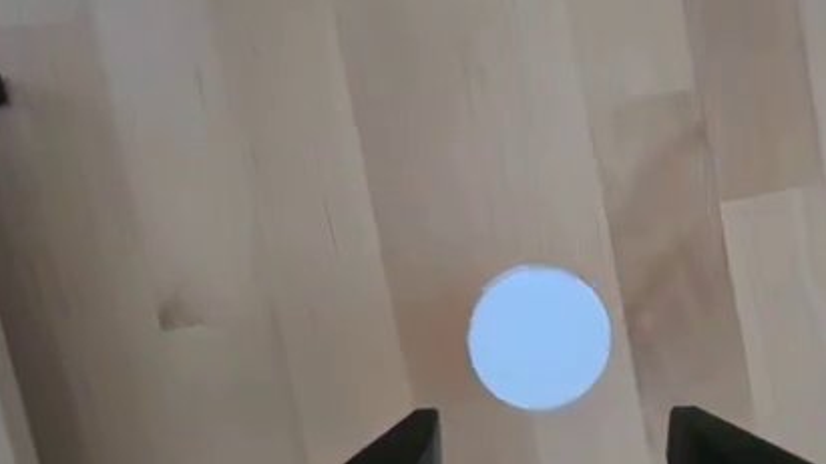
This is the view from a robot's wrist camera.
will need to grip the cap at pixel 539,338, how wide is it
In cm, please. Approx. 4.5 centimeters.
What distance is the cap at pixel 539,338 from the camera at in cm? Approx. 20.2 centimeters.
